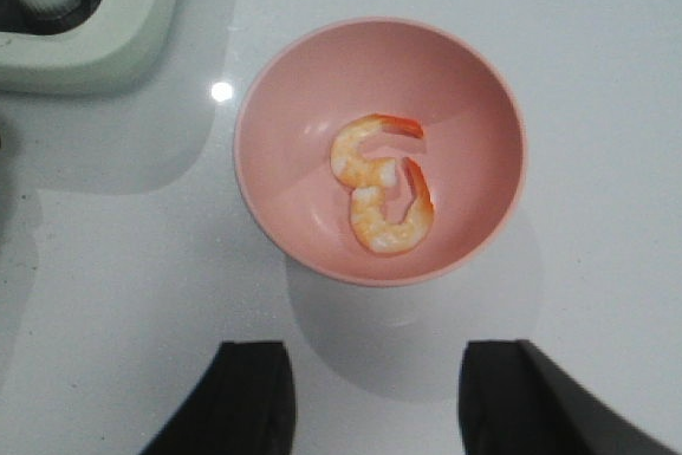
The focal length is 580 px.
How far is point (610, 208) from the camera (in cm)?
32.7
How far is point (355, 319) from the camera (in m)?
0.303
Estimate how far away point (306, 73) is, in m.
0.295
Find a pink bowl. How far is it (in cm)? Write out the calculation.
Pixel: (351, 70)
Edge pixels: (282, 249), (476, 54)
Span in the image = √((476 - 282)² + (249 - 54)²) = 275 px
Actual span ≈ 13.5 cm
Distance from the camera = focal length · actual span / span in the image = 580 · 13.5 / 275 = 28.5 cm
